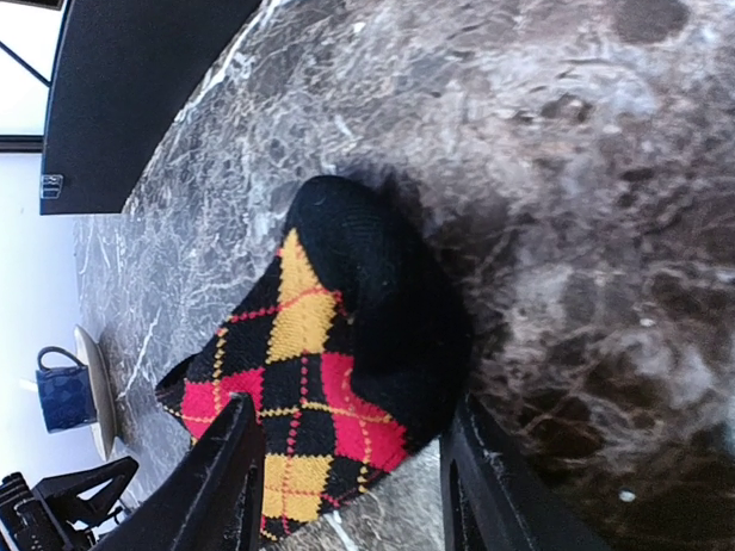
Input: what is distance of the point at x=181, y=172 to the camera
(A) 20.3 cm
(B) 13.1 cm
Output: A
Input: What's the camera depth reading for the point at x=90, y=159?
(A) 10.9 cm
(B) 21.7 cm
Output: B
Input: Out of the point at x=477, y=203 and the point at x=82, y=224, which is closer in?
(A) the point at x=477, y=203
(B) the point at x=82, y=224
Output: A
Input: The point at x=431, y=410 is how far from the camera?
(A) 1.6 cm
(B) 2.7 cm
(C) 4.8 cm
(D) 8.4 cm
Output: D
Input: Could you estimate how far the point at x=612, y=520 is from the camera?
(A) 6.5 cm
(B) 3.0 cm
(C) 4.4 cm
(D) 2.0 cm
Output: A
